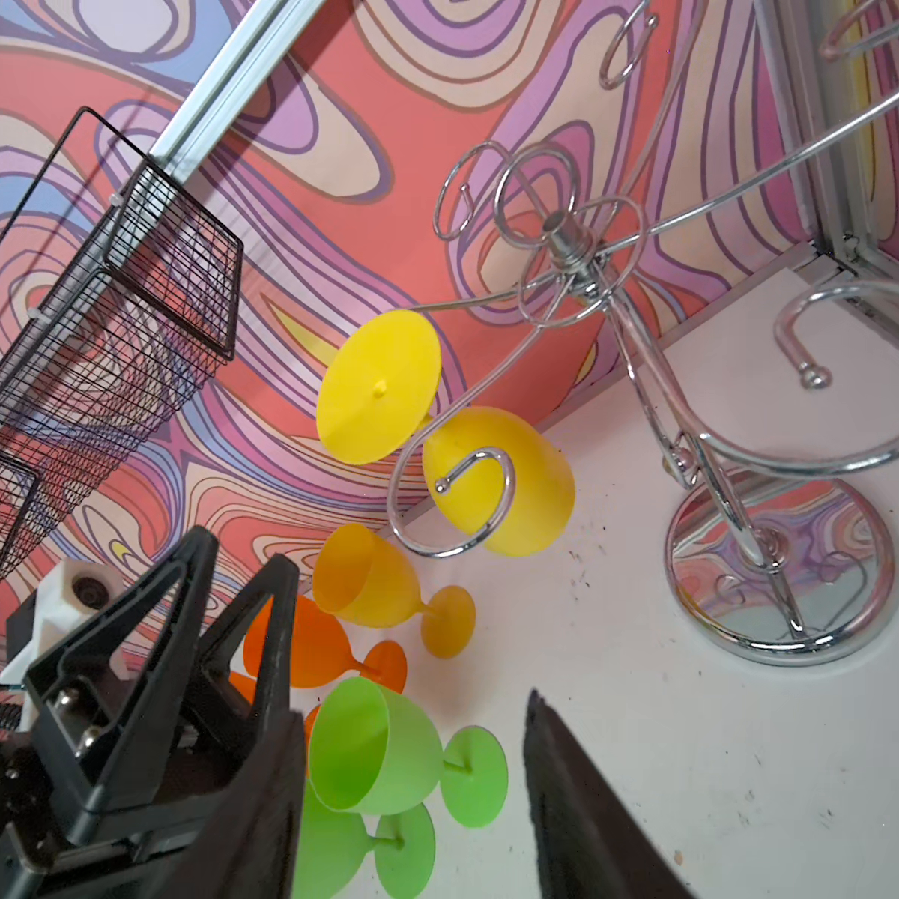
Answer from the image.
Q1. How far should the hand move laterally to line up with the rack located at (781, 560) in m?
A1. 0.282 m to the right

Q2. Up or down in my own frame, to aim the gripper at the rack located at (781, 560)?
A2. down

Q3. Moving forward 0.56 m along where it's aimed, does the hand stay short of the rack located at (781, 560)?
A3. no

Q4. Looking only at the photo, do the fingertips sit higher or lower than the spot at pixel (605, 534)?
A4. lower

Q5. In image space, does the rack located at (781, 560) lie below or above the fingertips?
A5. above

